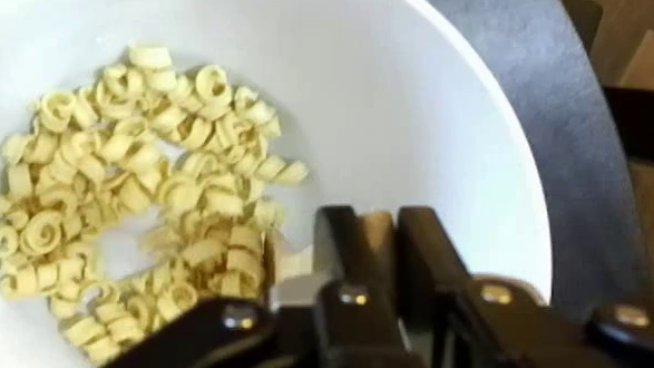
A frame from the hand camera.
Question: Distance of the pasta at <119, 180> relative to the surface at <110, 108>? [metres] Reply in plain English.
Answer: The straight-line distance between the surface at <110, 108> and the pasta at <119, 180> is 0.038 metres.

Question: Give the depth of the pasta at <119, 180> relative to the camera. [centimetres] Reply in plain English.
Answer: Along the camera's viewing axis, the pasta at <119, 180> is 41.2 centimetres out.

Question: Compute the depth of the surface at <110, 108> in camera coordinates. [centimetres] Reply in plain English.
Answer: In camera coordinates, the surface at <110, 108> has a depth of 39.8 centimetres.

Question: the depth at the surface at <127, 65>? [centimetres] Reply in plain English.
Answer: The depth of the surface at <127, 65> is 40.0 centimetres.

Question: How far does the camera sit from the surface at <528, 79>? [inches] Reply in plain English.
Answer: The camera is separated from the surface at <528, 79> by 19.4 inches.

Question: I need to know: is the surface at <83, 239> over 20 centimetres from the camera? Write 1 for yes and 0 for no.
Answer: 1

